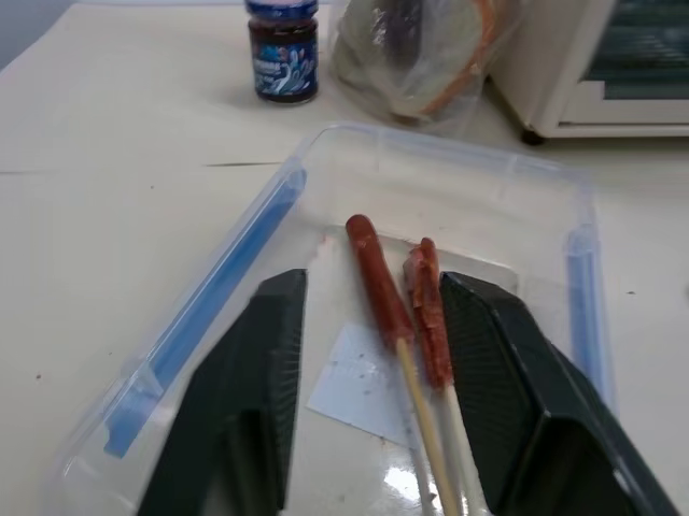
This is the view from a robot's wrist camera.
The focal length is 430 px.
Input: closer one? the sausage seen at x=395, y=327 / the wooden skewer seen at x=446, y=493
Output: The wooden skewer
